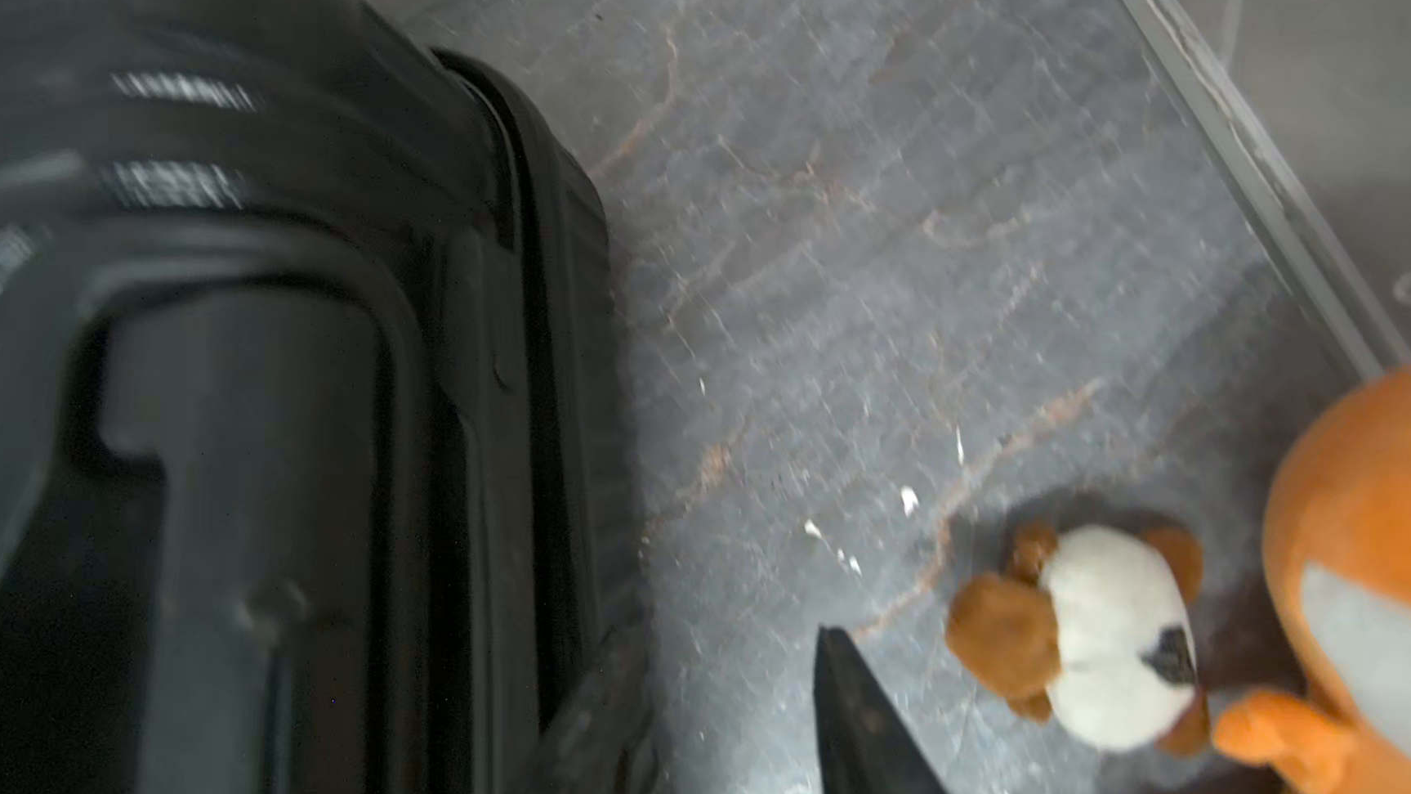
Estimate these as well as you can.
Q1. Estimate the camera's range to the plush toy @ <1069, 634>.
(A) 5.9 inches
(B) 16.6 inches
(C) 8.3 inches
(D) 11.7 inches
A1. (C)

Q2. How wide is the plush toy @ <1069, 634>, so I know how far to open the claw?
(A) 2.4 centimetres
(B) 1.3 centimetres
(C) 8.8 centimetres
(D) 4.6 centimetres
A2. (C)

